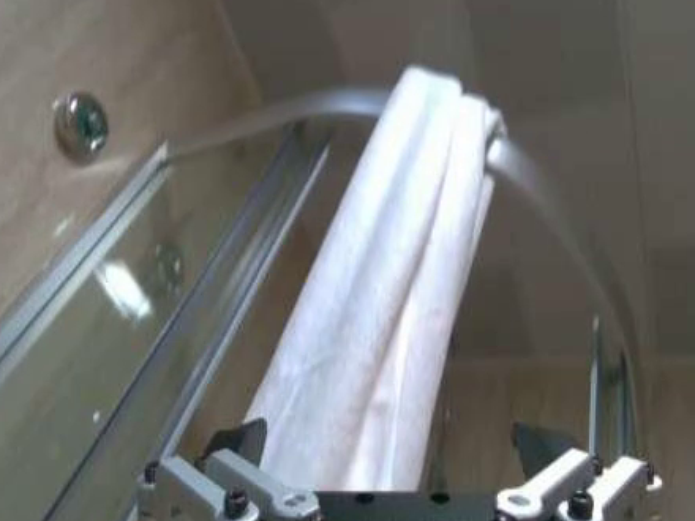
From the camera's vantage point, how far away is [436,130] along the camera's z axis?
2.311 feet

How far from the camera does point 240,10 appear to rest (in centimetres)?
127.9

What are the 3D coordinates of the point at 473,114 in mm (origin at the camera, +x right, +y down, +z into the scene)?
(186, -161, 750)

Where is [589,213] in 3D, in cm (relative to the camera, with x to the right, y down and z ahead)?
(56.2, -8.2, 117.0)

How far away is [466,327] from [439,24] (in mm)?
665

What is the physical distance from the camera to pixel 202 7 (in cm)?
125.8

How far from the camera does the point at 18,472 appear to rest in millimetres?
786

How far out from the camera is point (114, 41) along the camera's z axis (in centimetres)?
105.7

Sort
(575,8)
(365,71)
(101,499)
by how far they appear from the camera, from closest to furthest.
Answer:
(101,499)
(575,8)
(365,71)

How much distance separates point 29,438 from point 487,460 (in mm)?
1031

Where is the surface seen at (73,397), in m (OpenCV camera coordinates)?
(-0.458, 0.172, 0.877)

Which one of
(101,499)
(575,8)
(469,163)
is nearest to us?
(101,499)

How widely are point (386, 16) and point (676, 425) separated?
0.985 m

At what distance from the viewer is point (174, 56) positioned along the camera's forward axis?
118.6 cm

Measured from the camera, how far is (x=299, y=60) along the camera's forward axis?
1.283m

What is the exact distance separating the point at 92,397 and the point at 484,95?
902 mm

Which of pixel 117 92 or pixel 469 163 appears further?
pixel 117 92

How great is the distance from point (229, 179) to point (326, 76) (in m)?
0.383

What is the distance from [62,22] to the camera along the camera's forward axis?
3.185ft

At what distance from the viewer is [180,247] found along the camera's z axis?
110.2cm

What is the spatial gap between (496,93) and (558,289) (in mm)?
435

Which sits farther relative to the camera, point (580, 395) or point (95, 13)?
point (580, 395)

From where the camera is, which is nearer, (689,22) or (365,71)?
(689,22)
